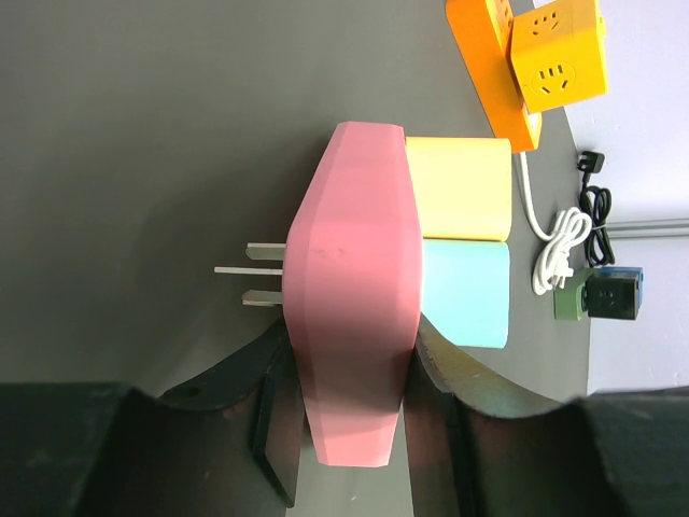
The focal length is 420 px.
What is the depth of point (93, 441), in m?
0.032
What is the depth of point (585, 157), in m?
0.711
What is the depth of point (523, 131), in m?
0.375
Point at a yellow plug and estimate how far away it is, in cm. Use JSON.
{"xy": [558, 53], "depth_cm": 30.1}
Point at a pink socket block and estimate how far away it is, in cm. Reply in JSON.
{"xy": [352, 255], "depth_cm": 9.3}
